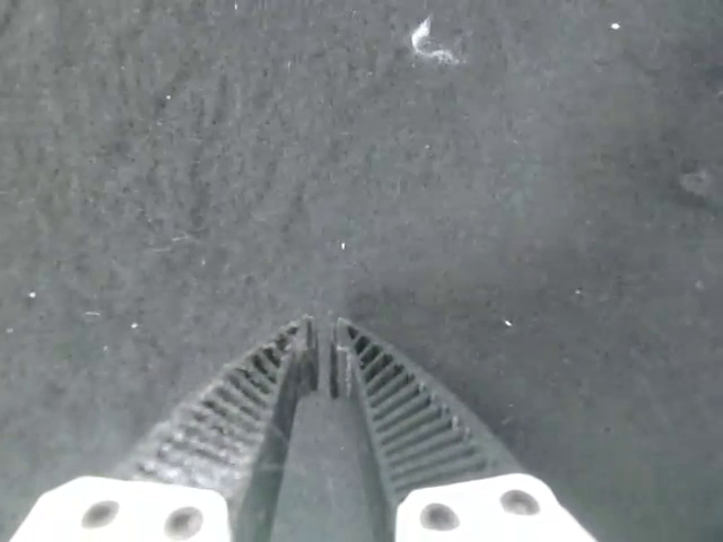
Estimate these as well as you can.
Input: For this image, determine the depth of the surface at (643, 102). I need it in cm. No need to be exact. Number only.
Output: 13
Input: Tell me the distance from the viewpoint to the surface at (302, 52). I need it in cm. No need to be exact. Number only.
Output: 14
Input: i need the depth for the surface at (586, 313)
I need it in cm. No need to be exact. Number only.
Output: 13
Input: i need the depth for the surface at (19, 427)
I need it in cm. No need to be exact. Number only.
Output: 14
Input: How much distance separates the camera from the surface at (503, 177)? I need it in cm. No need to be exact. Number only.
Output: 14
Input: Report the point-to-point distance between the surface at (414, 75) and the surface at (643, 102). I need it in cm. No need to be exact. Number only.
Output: 6
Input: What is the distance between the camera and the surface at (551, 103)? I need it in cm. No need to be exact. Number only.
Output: 14
